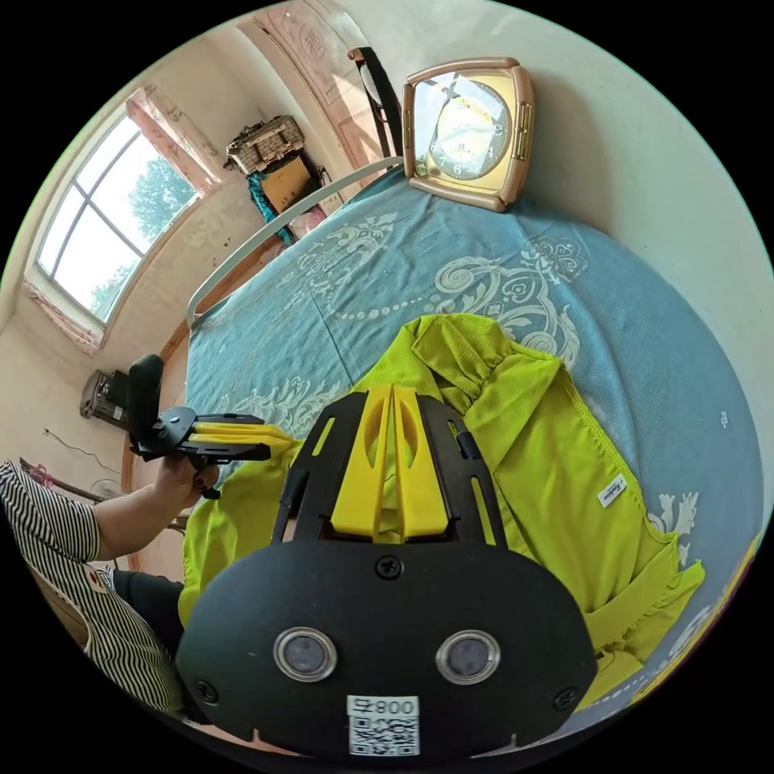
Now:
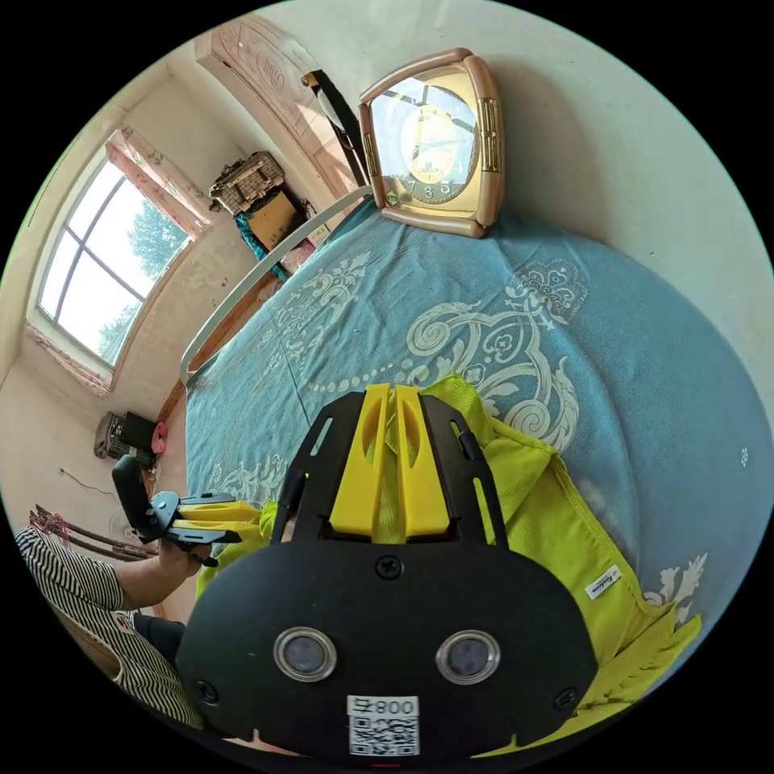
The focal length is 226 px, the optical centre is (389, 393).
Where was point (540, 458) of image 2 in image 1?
[551, 366]
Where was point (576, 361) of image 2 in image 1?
[576, 308]
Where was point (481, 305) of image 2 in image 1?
[500, 261]
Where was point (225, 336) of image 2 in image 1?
[222, 297]
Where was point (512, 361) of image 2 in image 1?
[526, 302]
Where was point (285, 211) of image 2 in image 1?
[300, 176]
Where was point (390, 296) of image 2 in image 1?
[419, 247]
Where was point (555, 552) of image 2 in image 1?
[568, 455]
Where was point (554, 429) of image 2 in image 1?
[560, 354]
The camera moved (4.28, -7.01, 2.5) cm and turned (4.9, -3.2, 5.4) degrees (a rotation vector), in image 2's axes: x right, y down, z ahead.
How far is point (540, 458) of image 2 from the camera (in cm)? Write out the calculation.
Match in image 1: (551, 366)
Lens distortion: too large to triangulate
Estimated depth ≈ 13.4 cm
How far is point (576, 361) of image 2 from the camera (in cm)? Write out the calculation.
Match in image 1: (576, 308)
Lens distortion: too large to triangulate
Estimated depth ≈ 16.6 cm
